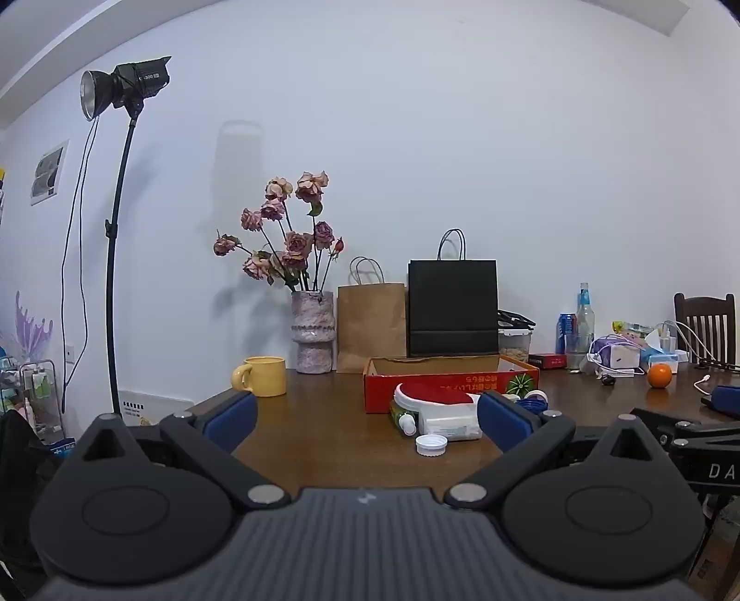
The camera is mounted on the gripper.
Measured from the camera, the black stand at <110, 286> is 31.9in away.
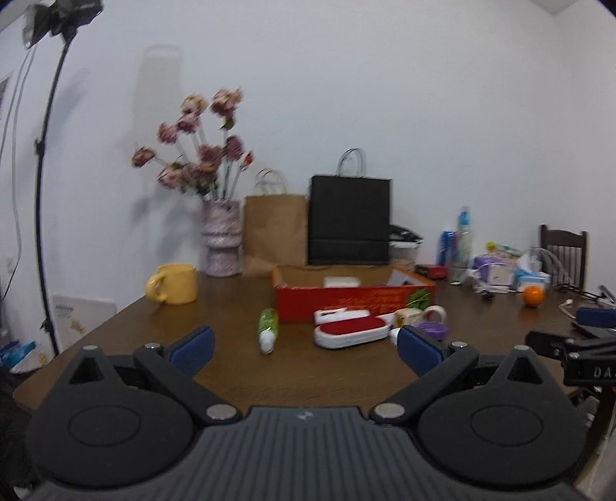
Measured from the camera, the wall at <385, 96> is 35.9in away.
